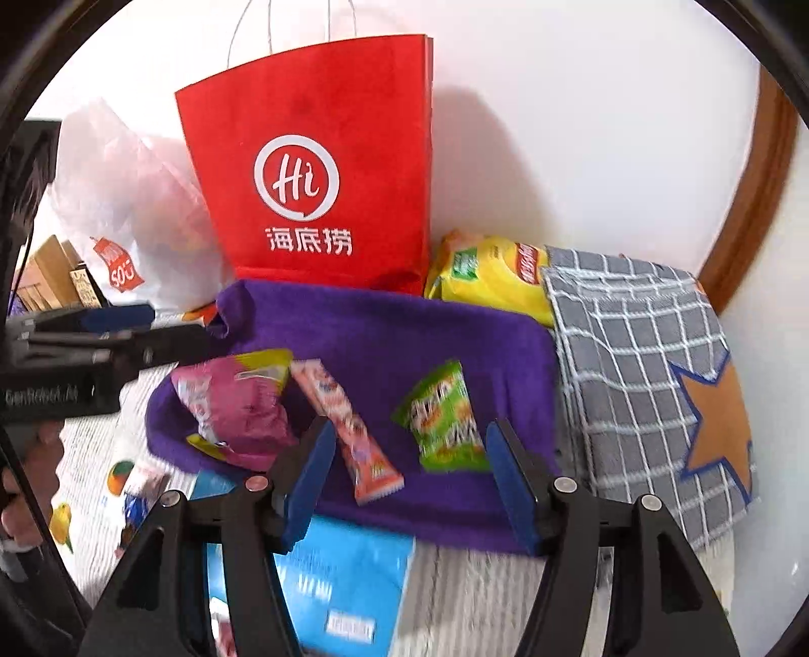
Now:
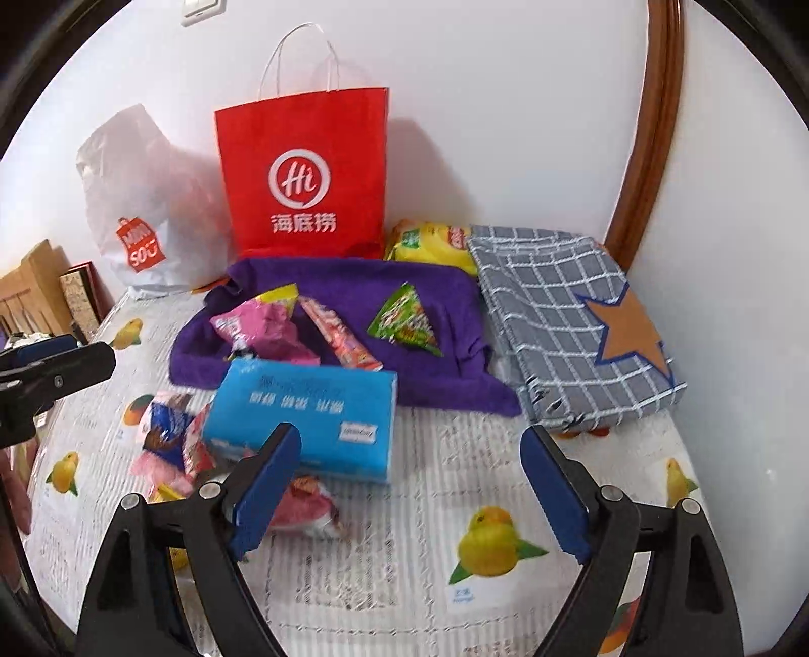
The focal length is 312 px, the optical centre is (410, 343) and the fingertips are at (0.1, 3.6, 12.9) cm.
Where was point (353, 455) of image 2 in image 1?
[344, 649]
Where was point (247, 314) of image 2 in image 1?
[221, 391]
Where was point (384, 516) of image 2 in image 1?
out of view
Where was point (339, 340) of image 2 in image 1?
[346, 440]
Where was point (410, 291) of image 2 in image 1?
[455, 373]
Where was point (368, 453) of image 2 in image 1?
[364, 649]
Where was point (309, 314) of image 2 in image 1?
[307, 395]
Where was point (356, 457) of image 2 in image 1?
[348, 650]
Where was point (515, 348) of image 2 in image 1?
[592, 469]
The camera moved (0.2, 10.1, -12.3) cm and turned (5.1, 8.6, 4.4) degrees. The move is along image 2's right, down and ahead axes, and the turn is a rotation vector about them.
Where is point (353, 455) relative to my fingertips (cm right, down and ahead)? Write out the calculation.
Match in image 1: (344, 649)
Lens distortion: too large to triangulate
Depth ≈ 20.7 cm
Right of the camera ≈ -4.0 cm
Down from the camera ≈ 7.9 cm
From the fingertips = (right, down, depth) - fingertips = (-4.0, 7.9, 20.7) - (0.1, 3.6, 12.9) = (-4.1, 4.3, 7.8) cm
Between the fingers? no
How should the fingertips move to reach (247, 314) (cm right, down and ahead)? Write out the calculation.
Match in image 1: (221, 391)
Lens distortion: too large to triangulate
Depth ≈ 29.1 cm
Right of the camera ≈ -17.0 cm
Down from the camera ≈ -3.0 cm
From the fingertips = (right, down, depth) - fingertips = (-17.0, -3.0, 29.1) - (0.1, 3.6, 12.9) = (-17.1, -6.6, 16.2) cm
Between the fingers? no
